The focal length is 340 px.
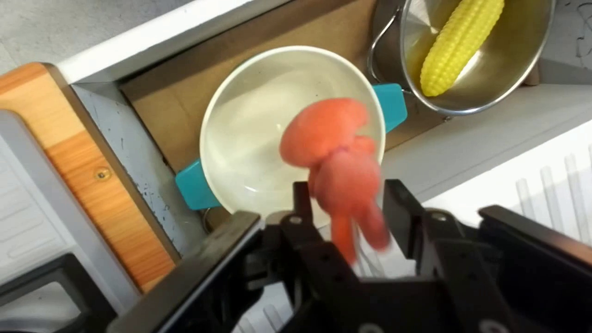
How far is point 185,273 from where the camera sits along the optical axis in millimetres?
95

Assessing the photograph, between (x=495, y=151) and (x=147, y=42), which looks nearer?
(x=147, y=42)

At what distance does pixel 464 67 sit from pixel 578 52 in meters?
0.077

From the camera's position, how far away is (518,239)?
0.108 meters

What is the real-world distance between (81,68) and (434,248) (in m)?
0.184

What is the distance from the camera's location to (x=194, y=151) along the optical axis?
0.882 ft

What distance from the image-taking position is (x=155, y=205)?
8.27 inches

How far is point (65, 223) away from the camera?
0.550 ft

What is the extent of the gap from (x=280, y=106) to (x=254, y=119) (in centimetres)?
2.2

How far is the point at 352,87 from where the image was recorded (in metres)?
0.231

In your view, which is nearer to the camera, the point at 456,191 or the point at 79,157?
the point at 79,157

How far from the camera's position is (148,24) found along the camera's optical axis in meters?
0.173

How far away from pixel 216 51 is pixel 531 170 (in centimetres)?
23.4

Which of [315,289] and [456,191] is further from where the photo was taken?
[456,191]

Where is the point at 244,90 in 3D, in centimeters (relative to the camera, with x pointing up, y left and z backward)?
(5.7, 3.8, -25.3)

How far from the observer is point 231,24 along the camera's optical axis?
0.234 metres

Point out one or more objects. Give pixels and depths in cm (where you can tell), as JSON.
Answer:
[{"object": "red-orange toy", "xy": [347, 171]}, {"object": "white pot", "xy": [249, 133], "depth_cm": 26.6}, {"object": "metal pot", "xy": [514, 74], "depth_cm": 26.3}]

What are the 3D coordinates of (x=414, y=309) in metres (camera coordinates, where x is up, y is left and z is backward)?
(-0.035, -0.029, -0.082)
